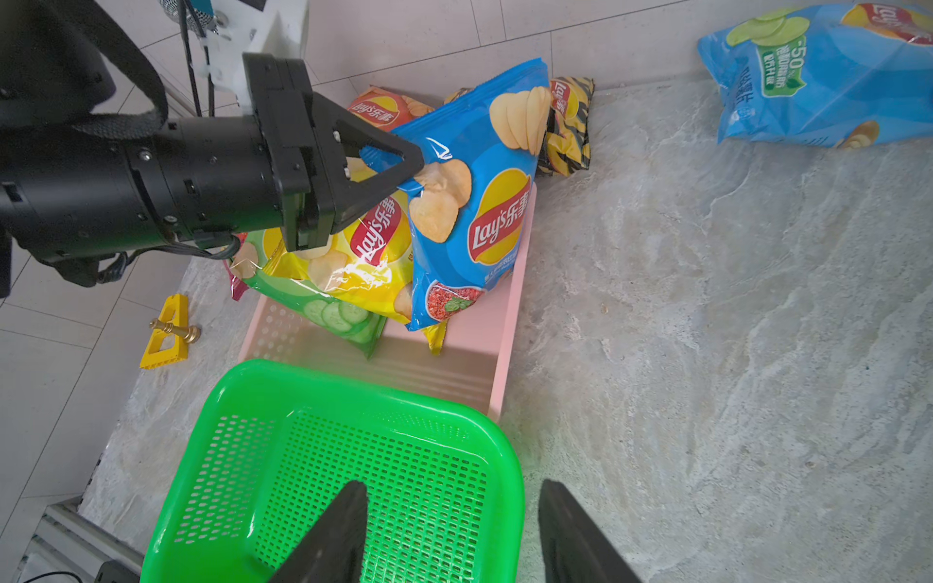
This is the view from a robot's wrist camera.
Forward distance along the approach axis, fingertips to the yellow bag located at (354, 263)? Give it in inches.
Around 10.5in
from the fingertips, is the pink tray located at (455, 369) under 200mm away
No
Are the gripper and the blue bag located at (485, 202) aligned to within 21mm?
No
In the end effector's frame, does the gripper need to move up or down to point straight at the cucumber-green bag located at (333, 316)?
Down
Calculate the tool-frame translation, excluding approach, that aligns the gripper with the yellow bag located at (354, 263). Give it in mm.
Left 107mm; down 27mm
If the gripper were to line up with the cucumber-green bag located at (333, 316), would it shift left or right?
Left
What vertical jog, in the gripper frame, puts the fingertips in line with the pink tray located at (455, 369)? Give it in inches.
Down 6.2in
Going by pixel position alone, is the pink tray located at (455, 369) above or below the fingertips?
Above
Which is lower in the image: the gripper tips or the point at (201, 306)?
The gripper tips
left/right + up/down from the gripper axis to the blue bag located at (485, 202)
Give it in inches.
Right 1.0in; up 1.6in
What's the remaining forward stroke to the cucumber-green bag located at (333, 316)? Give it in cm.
Around 28.5cm
